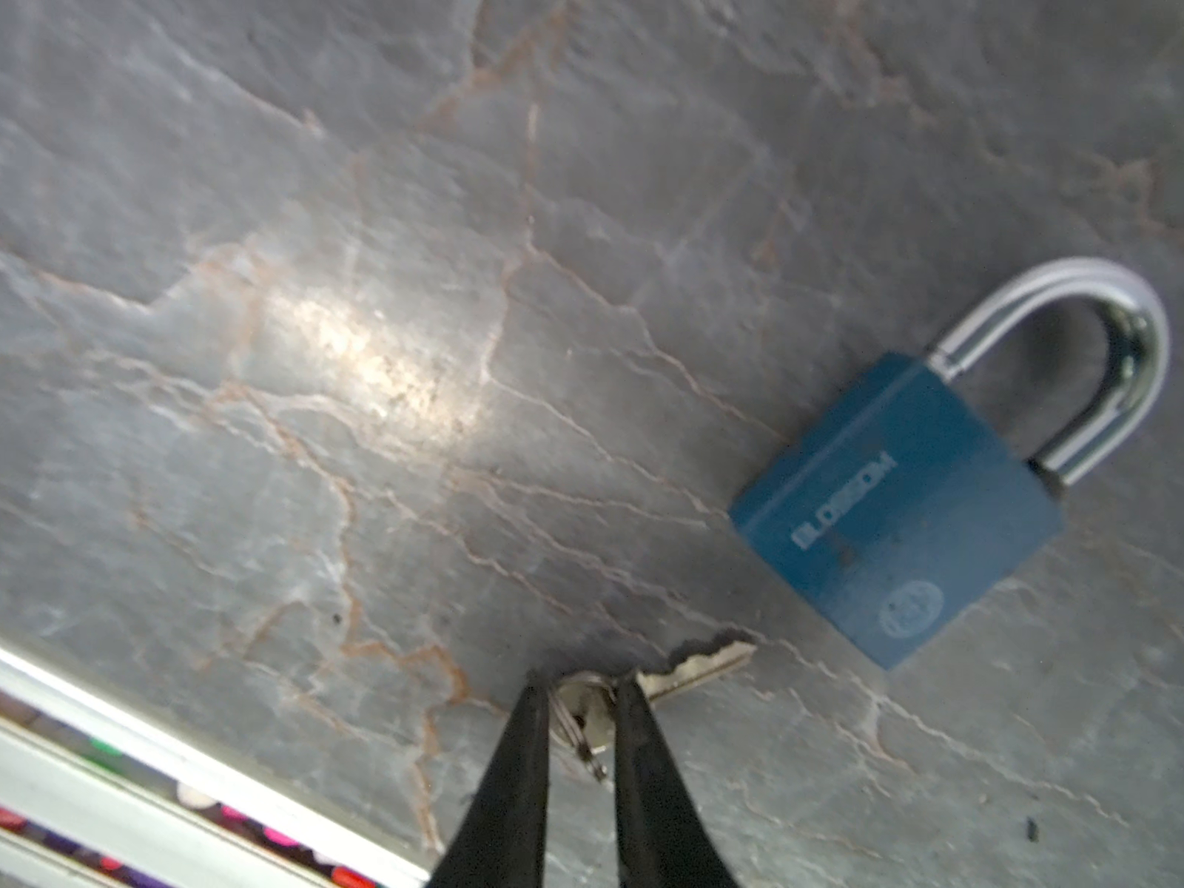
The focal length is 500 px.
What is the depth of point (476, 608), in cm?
9.3
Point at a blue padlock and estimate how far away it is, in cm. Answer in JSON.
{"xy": [895, 513], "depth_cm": 7.3}
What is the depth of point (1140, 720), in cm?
10.1
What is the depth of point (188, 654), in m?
0.096
